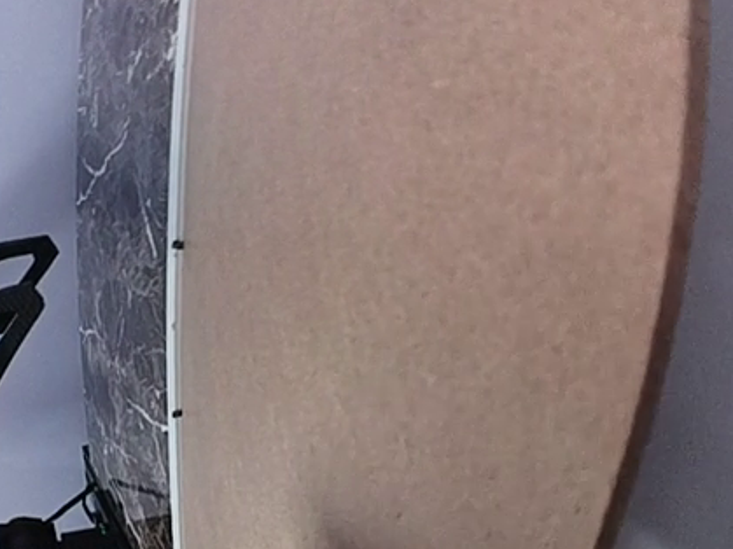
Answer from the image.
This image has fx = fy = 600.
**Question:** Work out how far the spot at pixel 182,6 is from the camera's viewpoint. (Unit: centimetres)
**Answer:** 29.2 centimetres

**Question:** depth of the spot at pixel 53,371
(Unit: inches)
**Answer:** 28.6 inches

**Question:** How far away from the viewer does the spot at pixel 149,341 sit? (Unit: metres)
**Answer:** 0.423 metres

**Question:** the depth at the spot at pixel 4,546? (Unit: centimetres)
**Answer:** 51.0 centimetres

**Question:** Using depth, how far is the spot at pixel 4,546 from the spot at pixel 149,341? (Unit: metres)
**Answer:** 0.339 metres

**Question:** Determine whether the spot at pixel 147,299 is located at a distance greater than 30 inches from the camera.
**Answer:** no

